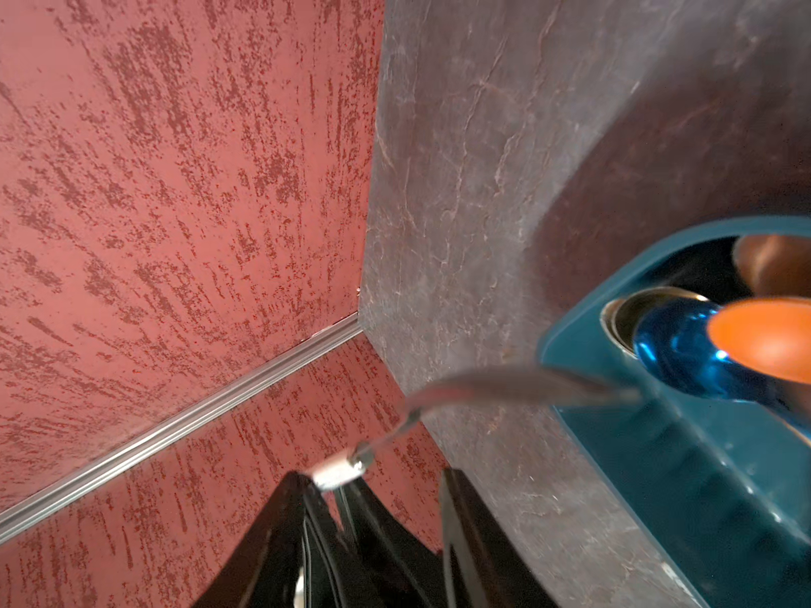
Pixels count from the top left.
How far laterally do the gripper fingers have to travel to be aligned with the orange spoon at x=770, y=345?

Right: 14.8 centimetres.

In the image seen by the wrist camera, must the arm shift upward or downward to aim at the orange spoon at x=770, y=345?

Up.

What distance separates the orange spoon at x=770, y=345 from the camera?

About 12.7 centimetres.

